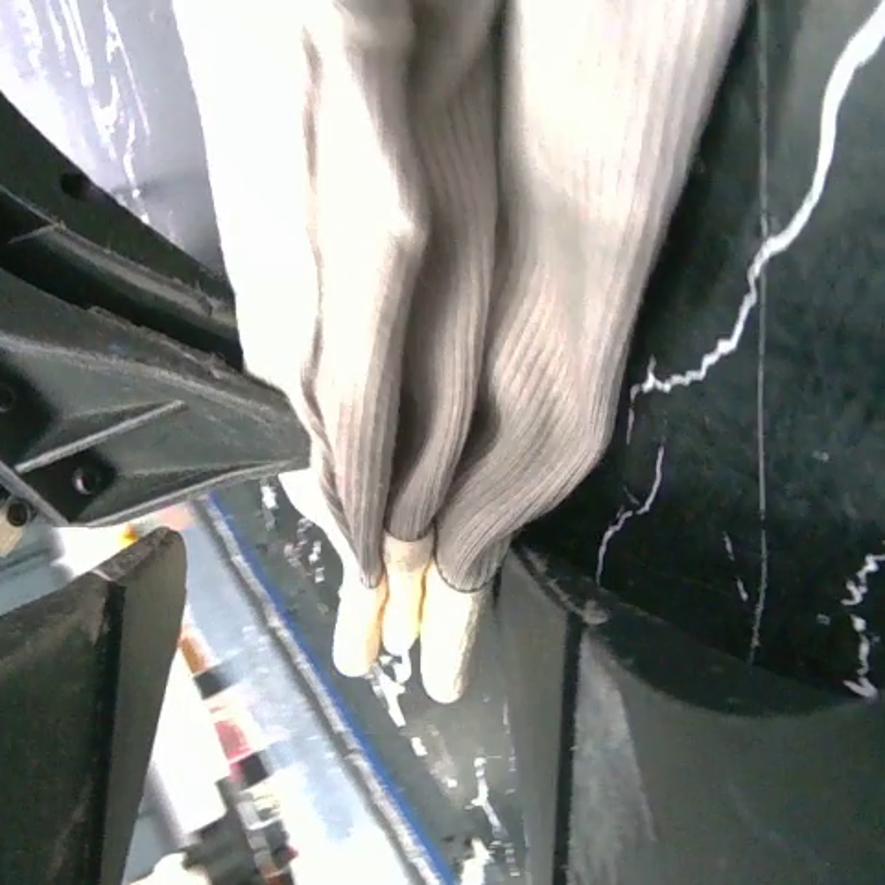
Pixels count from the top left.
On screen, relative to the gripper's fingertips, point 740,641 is lower.
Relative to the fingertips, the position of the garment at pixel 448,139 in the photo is higher.
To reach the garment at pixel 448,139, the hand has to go right.
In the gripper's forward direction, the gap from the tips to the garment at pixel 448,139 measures 0.01 m.
